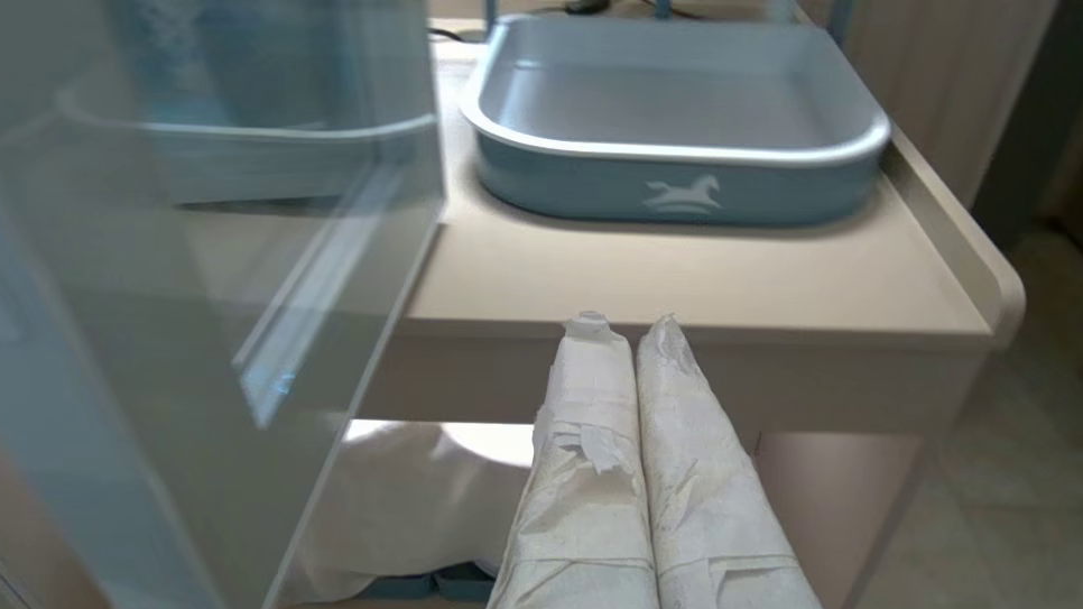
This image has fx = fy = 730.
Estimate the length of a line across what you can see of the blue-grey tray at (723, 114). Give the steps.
Real size ≈ 33.4 cm
Endpoints: (461, 103), (888, 121)
Size in pixels = √((888 - 461)² + (121 - 103)²) = 427 px
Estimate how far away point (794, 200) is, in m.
0.544
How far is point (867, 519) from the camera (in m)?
0.644
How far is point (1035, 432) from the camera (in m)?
1.625
